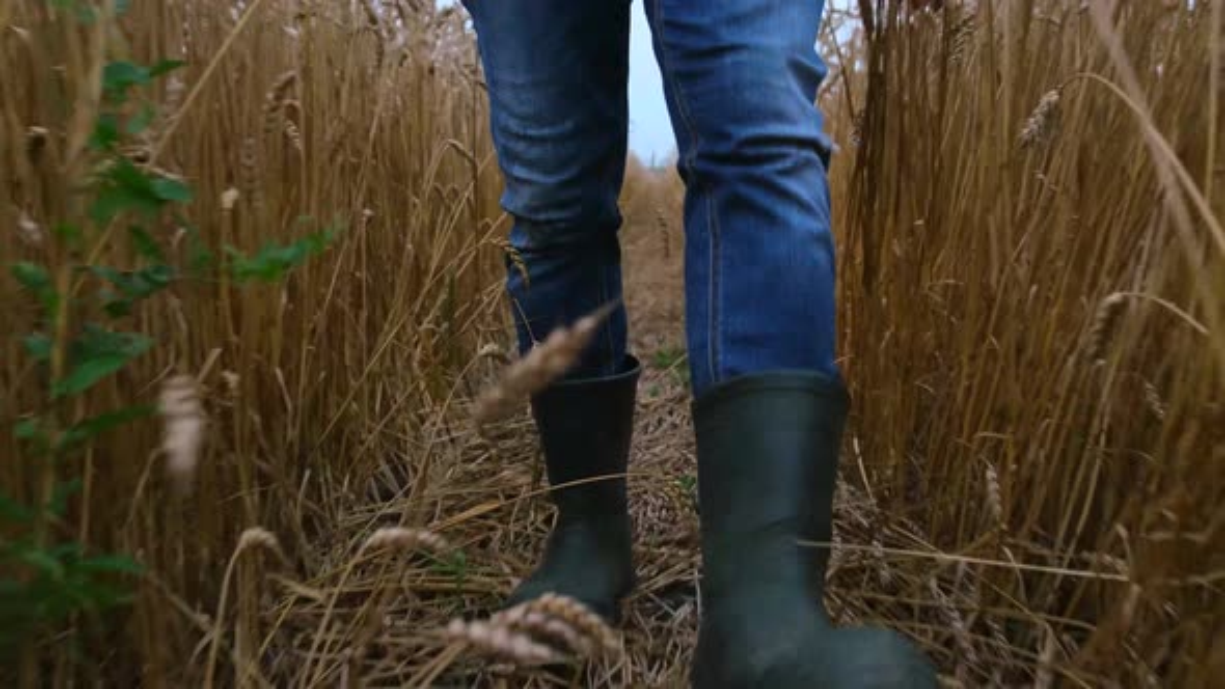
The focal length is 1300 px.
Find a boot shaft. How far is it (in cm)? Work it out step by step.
Pixel: (767, 478)
Edges: (756, 584), (781, 372)
Span in pixels = sqrt((781 - 756)^2 + (584 - 372)^2) = 213 px
Actual span: about 21.3 cm
Distance = focal length * actual span / span in pixels = 1300 * 21.3 / 213 = 130.0 cm
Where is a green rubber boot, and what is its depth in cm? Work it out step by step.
Pixel: (592, 505)
Edges: (582, 600), (592, 380)
Span in pixels = sqrt((592 - 582)^2 + (600 - 380)^2) = 220 px
Actual span: about 29.6 cm
Distance = focal length * actual span / span in pixels = 1300 * 29.6 / 220 = 174.9 cm
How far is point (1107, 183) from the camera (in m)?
1.468
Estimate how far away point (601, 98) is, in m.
1.640
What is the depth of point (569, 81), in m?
1.588
